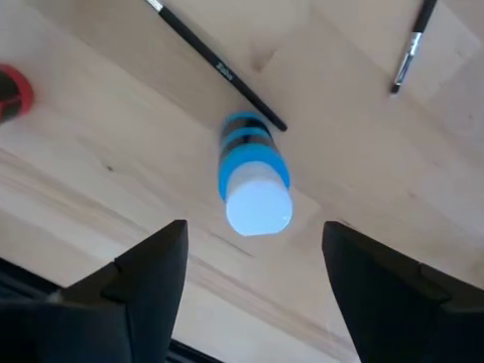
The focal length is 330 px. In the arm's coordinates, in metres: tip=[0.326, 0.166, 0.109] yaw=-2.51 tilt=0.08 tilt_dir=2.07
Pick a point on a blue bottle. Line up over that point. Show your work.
Blue bottle: at (252, 182)
Where the gripper would land: (255, 202)
Error right in the image ≈ -0.001 m
Error up in the image ≈ 0.008 m
Image right, in the arm's axes = (cos(yaw), sin(yaw)) = (cos(-2.51), sin(-2.51)) = (-0.807, -0.590)
Image up, in the arm's axes = (-sin(yaw), cos(yaw)) = (0.590, -0.807)
Move = error right × image right + error up × image up = -0.001 × (-0.807, -0.590) + 0.008 × (0.590, -0.807) = (0.006, -0.006) m
Goal = tip + move = (0.326, 0.166) + (0.006, -0.006) = (0.332, 0.160) m
Distance to move = √(0.006² + (-0.006)²) = 0.008 m
Lined up already (within 0.02 m)? 0.008 < 0.02, so yes
